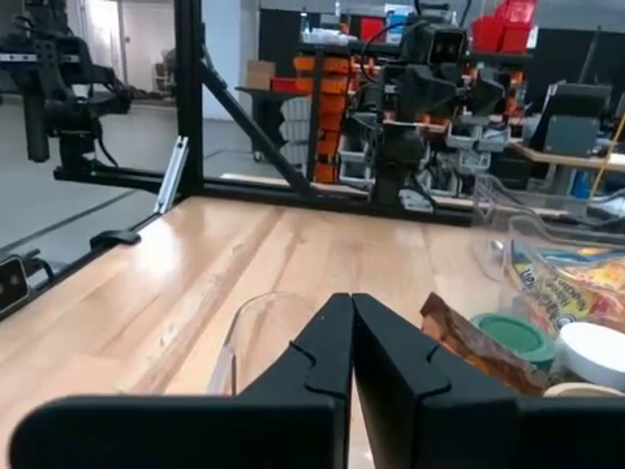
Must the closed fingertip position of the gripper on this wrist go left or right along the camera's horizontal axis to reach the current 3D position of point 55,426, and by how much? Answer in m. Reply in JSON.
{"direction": "left", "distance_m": 0.030}

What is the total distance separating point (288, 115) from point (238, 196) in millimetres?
2293

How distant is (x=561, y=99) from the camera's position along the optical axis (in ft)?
7.484

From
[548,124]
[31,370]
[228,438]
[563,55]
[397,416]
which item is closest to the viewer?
[228,438]

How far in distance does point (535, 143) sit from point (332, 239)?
2.239 meters

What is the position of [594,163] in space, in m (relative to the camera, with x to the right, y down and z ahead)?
(1.400, -0.352, 2.098)

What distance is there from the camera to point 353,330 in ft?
0.277

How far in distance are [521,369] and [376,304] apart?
0.431ft

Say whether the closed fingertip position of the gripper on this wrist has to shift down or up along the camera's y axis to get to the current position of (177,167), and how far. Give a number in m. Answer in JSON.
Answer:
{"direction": "up", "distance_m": 0.136}

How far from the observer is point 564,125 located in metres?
2.287

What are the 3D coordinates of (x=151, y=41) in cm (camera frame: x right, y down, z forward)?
(-166.3, -199.8, 431.3)

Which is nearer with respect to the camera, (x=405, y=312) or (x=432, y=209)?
(x=405, y=312)

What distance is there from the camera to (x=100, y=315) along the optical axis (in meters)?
0.410

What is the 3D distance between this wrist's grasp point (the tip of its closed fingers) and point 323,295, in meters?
0.377

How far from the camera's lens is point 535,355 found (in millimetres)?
213

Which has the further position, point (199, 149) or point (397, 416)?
point (199, 149)

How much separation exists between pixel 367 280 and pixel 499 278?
178 millimetres

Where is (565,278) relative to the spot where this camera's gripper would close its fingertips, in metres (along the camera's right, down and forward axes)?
(0.217, 0.020, 0.267)

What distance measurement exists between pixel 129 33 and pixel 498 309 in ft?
15.889

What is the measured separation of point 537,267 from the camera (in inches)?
16.05

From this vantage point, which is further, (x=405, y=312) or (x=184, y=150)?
(x=184, y=150)

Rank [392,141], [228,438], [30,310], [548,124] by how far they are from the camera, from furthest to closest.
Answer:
[548,124] → [392,141] → [30,310] → [228,438]

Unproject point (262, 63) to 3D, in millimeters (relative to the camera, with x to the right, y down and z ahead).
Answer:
(-404, -1374, 3376)

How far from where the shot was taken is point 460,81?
571 millimetres

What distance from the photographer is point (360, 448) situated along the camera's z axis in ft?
0.940

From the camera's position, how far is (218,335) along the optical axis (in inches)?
15.59

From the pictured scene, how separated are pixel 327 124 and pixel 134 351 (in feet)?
8.367
